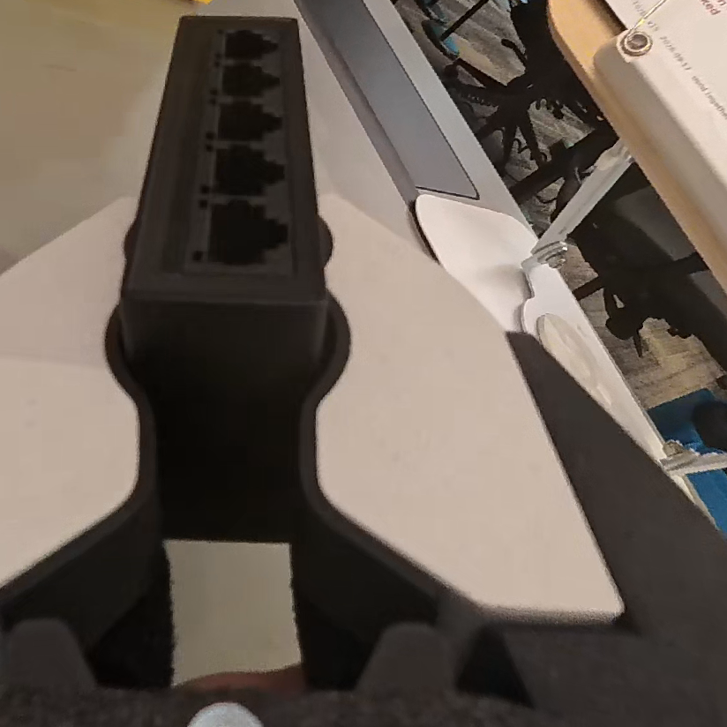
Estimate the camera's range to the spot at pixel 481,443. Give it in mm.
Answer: 84 mm from the camera.
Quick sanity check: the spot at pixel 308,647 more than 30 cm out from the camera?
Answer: No.
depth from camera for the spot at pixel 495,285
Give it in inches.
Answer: Roughly 16.8 in from the viewpoint.
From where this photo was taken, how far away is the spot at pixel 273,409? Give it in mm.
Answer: Roughly 91 mm.
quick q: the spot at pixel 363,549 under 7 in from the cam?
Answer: Yes.
